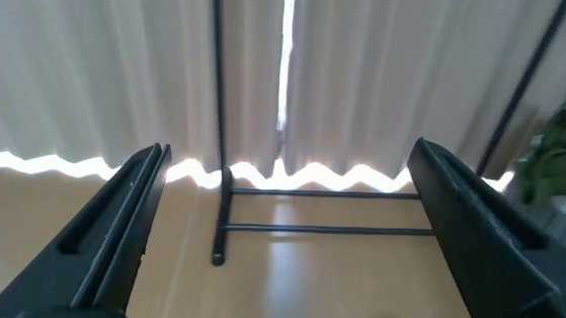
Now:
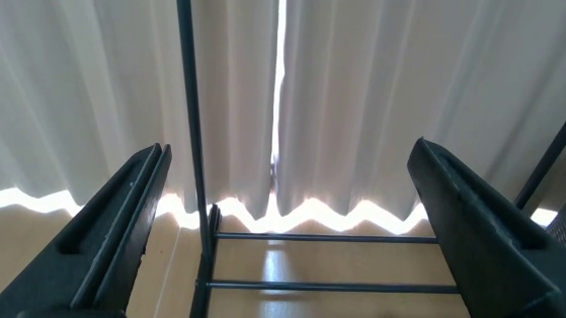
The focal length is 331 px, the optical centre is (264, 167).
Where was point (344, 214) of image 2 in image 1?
[342, 174]
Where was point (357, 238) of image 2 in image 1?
[354, 194]
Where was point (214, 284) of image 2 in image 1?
[230, 226]
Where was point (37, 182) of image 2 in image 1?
[75, 150]
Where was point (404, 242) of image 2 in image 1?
[393, 198]
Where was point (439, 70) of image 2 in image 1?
[418, 45]
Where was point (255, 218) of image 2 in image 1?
[265, 177]
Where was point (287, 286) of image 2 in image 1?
[292, 228]
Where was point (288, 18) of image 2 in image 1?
[294, 1]
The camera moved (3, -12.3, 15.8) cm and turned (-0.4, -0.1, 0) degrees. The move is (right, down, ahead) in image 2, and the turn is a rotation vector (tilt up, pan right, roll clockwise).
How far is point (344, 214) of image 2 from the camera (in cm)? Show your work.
Match in image 1: (342, 174)
Lens distortion: small
With the camera's turn undone = (342, 174) rotated by (0.4, 0.1, 0) degrees = (343, 172)
Shift in y = 172 − 214 = -42 px
Pixels from centre = 172 − 167 = 5 px
Depth = (focal length × move down − pixels from centre × move ahead) ÷ shift = (331 × (-12.3) − 5 × 15.8) ÷ (-42) = (-4071.3 − 79) ÷ (-42) = -4150.3 ÷ (-42) = 98.8 cm
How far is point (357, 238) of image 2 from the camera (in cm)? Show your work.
Match in image 1: (354, 194)
Lens distortion: small
With the camera's turn undone = (354, 194) rotated by (0.4, 0.1, 0) degrees = (355, 192)
Shift in y = 192 − 238 = -46 px
Pixels from centre = 192 − 167 = 25 px
Depth = (focal length × move down − pixels from centre × move ahead) ÷ shift = (331 × (-12.3) − 25 × 15.8) ÷ (-46) = (-4071.3 − 395) ÷ (-46) = -4466.3 ÷ (-46) = 97.1 cm
